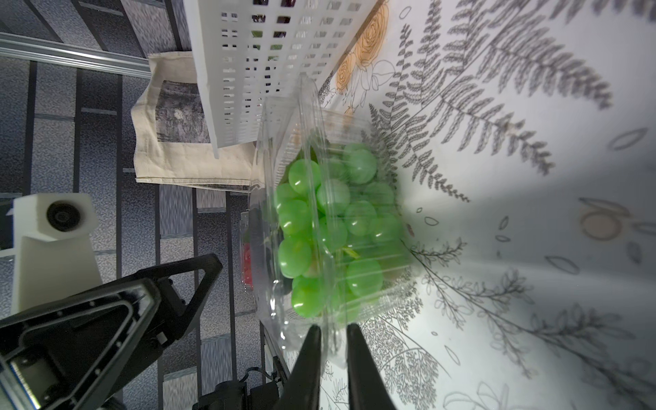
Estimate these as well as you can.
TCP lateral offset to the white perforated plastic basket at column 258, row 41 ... 4.8 centimeters left
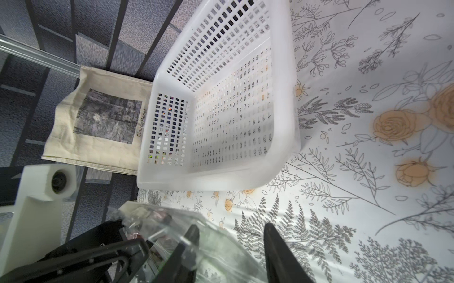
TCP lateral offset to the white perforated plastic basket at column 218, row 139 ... 2.3 centimeters left
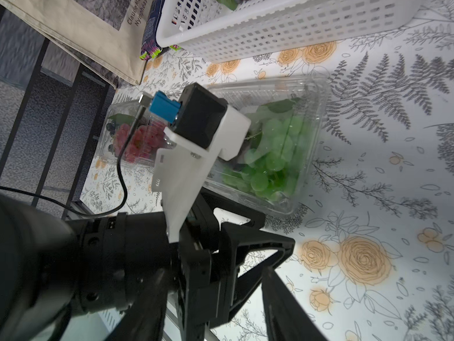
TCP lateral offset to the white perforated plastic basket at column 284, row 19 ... 7.9 centimeters right
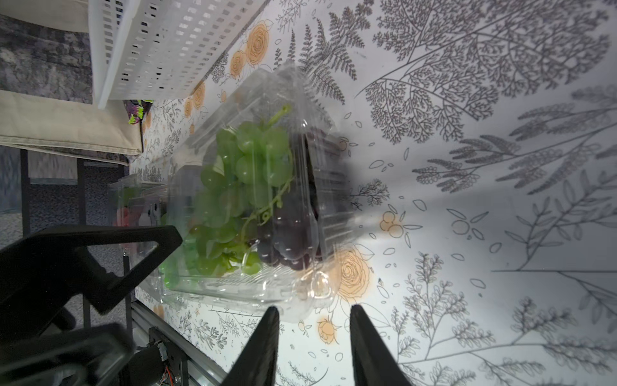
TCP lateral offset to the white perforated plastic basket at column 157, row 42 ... 15.6 centimeters left
